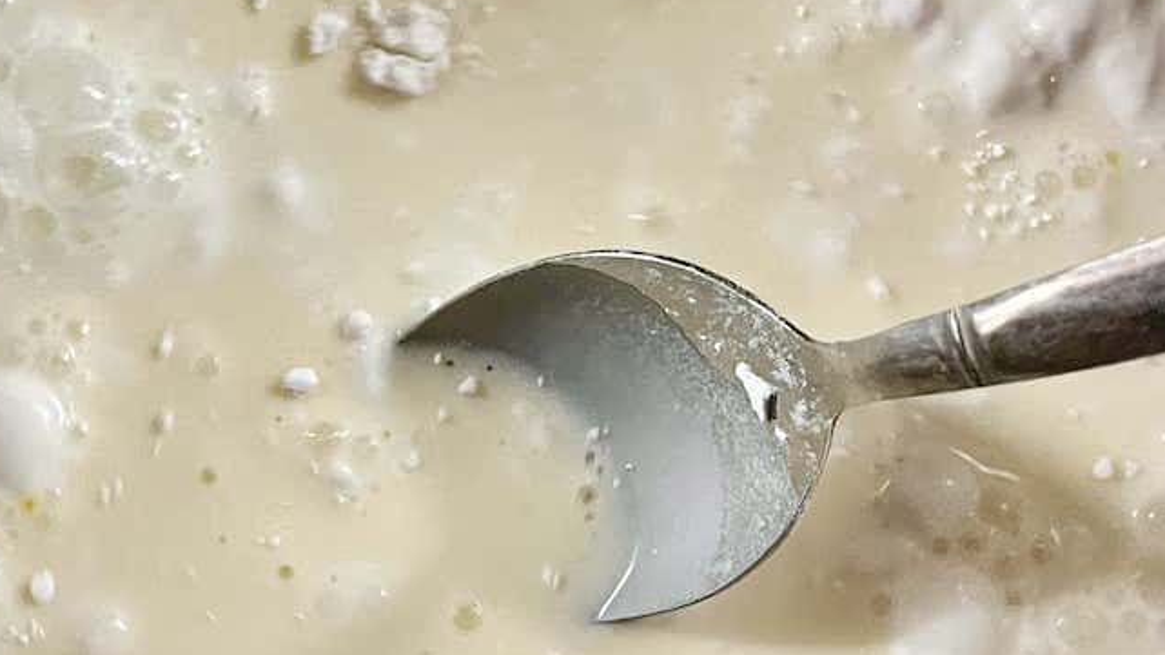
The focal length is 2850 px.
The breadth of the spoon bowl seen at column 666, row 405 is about 38 mm.
